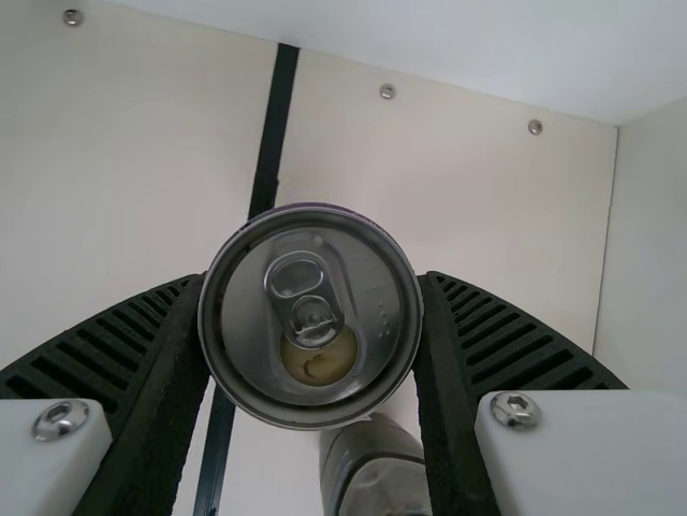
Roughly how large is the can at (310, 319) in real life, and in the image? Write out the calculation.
Physical size ≈ 5.4 cm
Endpoints: (310, 203), (310, 429)
Size in the image = 429 − 203 = 226 px
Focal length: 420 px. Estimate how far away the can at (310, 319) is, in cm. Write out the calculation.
Distance = focal length × physical size ÷ size in the image = 420 × 5.4 ÷ 226 = 10.0 cm
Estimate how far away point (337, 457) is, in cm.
25.7
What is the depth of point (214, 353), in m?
0.100
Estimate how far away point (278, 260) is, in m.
0.101
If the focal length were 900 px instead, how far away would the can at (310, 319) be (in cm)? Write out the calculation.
Distance = focal length × physical size ÷ size in the image = 900 × 5.4 ÷ 226 = 21.5 cm
